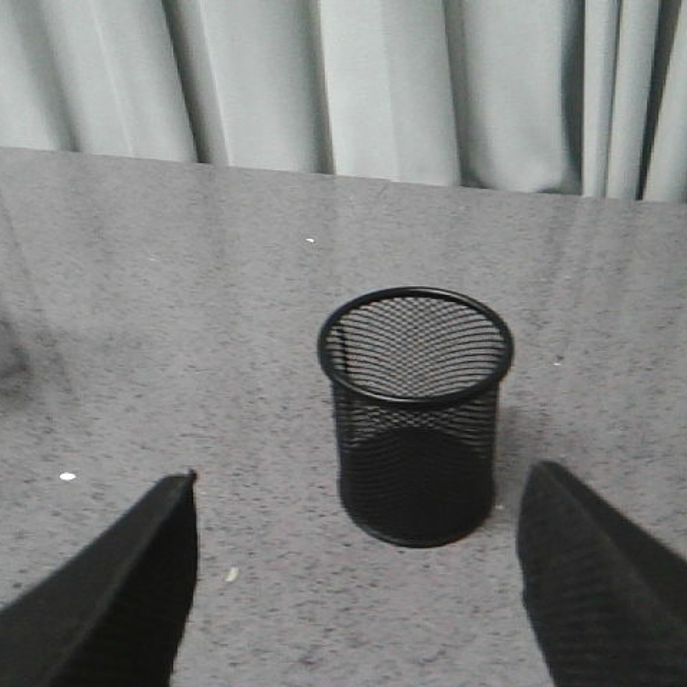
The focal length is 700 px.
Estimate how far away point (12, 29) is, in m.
0.720
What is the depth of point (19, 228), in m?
0.640
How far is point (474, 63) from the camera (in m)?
0.661
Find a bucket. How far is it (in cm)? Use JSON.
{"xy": [417, 417], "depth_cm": 29.7}
